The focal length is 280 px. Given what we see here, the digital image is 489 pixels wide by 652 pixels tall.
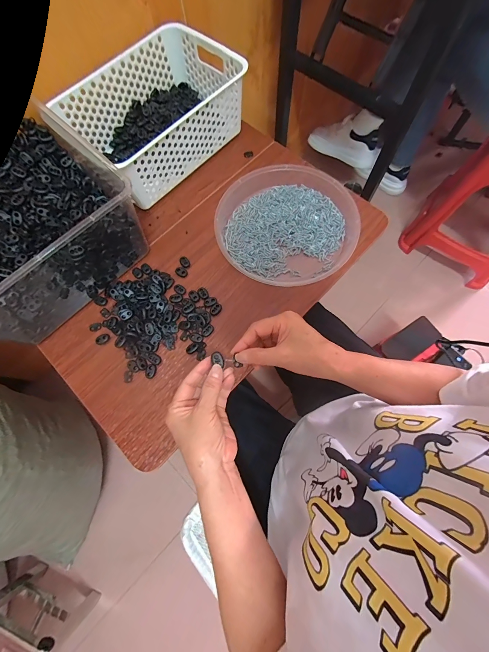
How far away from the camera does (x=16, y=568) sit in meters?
0.783

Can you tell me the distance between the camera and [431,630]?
0.488 ft

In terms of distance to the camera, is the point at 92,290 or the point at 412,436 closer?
the point at 412,436

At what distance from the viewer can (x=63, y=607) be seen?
0.720 meters

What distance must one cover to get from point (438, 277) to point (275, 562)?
3.755 feet

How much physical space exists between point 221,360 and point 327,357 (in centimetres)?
12.6

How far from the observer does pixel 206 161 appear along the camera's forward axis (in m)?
0.556

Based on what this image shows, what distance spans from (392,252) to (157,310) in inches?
40.65

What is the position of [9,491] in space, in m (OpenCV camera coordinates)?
(-0.430, 0.302, 0.510)

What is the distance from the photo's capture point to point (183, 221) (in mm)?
521

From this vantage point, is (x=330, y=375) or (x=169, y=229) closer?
(x=330, y=375)

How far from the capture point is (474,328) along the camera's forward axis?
1.059 metres

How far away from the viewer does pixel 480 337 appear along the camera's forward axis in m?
1.046

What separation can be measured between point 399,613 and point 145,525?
3.140ft

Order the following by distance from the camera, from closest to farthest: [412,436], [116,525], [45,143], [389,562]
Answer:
1. [389,562]
2. [412,436]
3. [45,143]
4. [116,525]

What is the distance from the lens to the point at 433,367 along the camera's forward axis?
0.359 meters

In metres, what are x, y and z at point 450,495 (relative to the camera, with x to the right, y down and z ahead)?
(0.143, 0.118, 0.193)

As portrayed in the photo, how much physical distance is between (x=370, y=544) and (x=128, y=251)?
503 millimetres

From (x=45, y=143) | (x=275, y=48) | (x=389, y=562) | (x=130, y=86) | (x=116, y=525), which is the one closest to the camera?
(x=389, y=562)

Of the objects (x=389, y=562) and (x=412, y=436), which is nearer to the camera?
(x=389, y=562)

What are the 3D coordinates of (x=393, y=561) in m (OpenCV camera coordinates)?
(0.100, 0.158, 0.187)

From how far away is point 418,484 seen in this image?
0.217 meters

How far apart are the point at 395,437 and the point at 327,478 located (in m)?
0.089
